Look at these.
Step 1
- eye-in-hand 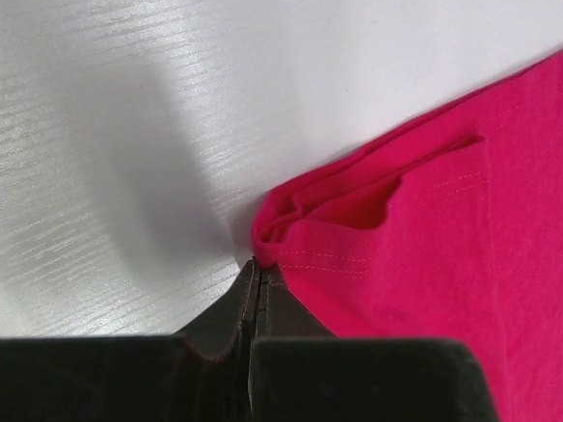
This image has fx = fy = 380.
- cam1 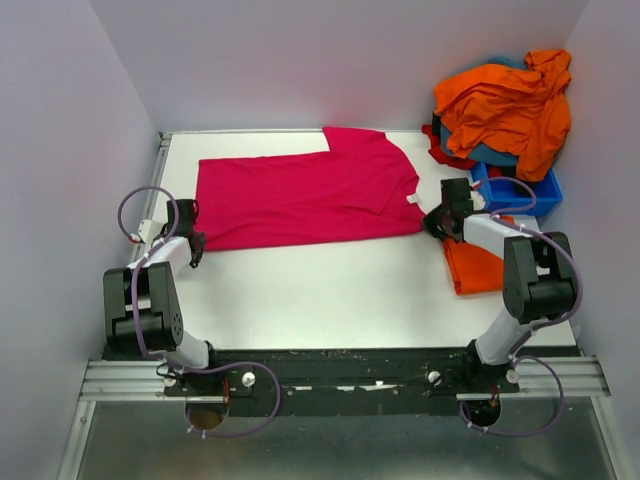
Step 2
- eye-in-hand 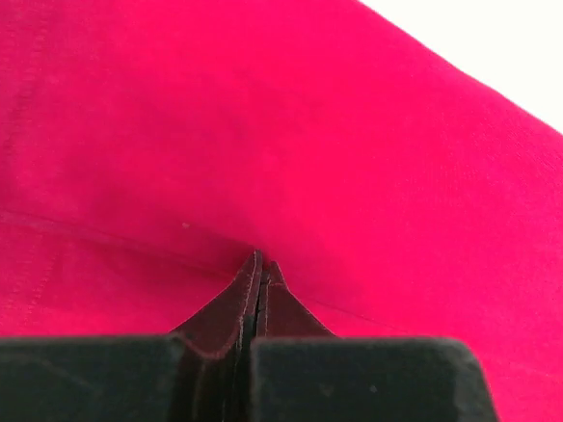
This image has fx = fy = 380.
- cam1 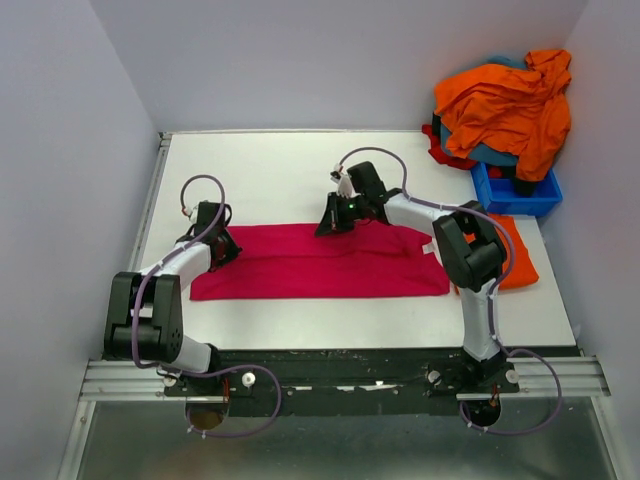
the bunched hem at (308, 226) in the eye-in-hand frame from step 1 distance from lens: 16.0 cm
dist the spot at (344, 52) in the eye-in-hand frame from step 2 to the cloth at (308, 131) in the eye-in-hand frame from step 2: 3.0 cm
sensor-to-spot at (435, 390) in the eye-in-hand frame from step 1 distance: 3.1 cm
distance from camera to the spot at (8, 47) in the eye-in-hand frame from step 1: 11.3 cm
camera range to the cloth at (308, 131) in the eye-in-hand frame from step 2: 13.8 cm
